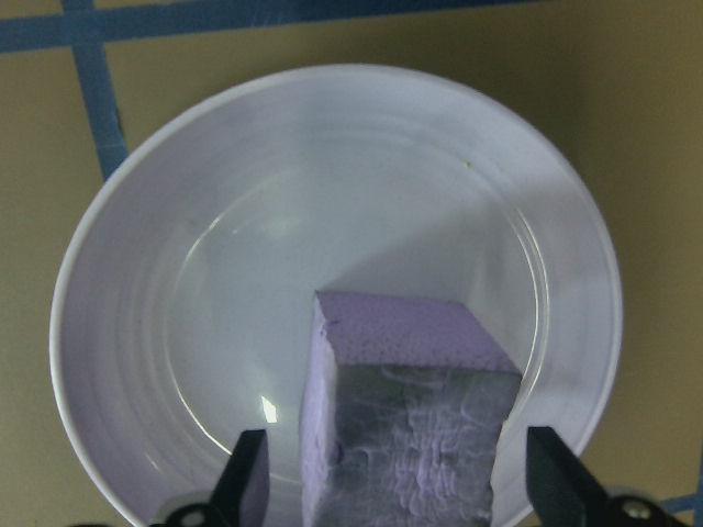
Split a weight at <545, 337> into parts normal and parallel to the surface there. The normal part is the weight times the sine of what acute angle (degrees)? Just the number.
60
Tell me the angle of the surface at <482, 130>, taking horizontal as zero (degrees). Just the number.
40
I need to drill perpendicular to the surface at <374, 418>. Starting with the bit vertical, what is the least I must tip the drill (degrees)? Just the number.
4
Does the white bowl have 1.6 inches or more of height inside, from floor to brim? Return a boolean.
false
